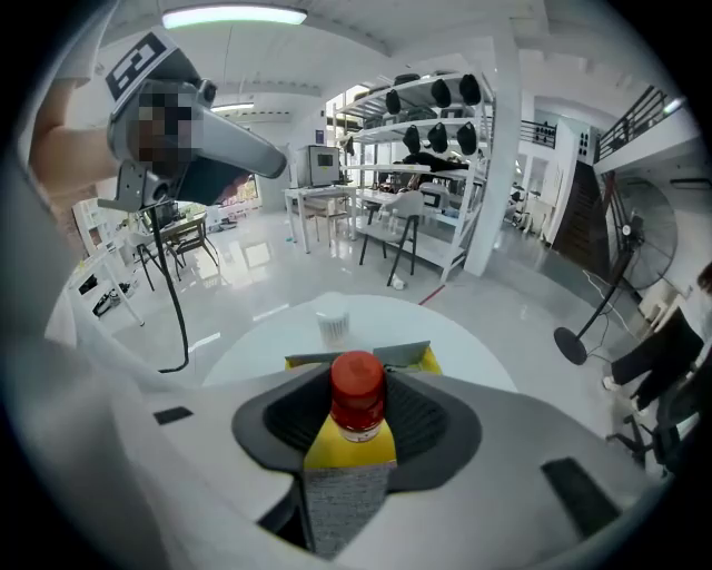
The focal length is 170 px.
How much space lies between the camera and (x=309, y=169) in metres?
1.663

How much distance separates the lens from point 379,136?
5.628 ft

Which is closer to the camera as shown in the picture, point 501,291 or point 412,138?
point 412,138

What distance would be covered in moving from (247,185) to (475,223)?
544.7 centimetres

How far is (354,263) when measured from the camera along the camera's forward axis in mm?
1932

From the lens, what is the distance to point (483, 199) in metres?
1.387

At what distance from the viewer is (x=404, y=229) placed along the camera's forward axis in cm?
140.0

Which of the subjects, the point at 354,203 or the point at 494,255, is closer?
the point at 494,255

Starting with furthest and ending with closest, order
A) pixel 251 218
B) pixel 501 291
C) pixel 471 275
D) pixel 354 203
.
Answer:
pixel 251 218
pixel 354 203
pixel 471 275
pixel 501 291

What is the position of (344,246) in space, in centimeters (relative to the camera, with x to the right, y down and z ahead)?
(-17.3, -47.9, 230.8)

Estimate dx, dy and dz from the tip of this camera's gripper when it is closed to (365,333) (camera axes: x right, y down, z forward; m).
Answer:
(0.023, 0.043, 0.191)

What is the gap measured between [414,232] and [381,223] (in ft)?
1.061

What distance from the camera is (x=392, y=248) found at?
222.4 centimetres

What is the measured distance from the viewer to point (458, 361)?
0.236 metres

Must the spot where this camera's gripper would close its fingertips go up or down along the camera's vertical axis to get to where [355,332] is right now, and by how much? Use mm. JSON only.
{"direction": "down", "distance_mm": 41}

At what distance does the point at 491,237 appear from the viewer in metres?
1.457

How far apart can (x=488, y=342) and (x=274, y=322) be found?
1388 mm

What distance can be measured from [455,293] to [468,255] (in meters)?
0.582

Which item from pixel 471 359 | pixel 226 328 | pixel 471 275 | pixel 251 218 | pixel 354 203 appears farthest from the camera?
pixel 251 218

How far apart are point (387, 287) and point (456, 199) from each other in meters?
2.671

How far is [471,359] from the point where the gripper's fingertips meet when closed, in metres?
0.248

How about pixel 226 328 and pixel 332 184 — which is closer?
pixel 226 328

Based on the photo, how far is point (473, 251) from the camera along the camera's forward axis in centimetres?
164.7

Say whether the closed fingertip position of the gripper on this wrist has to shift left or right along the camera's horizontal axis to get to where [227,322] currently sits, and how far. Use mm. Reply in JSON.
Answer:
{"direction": "left", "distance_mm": 1119}

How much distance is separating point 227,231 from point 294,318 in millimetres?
4315

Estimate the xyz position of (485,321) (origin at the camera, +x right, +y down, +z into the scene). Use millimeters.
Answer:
(1066, 334, 1169)

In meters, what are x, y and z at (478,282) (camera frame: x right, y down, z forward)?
(1.339, 0.015, 1.602)
